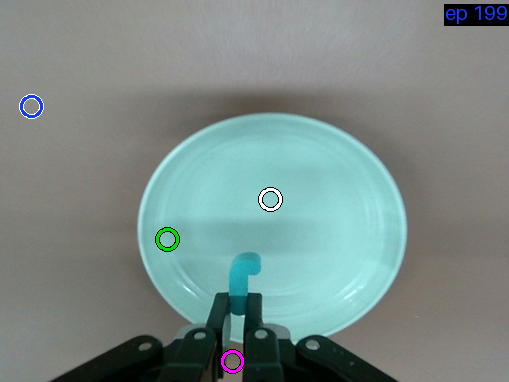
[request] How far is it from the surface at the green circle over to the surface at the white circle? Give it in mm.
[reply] ~86 mm
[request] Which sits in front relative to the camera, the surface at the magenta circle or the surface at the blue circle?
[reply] the surface at the blue circle
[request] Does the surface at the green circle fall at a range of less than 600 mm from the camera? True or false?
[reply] true
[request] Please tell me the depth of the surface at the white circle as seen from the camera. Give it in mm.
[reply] ~234 mm
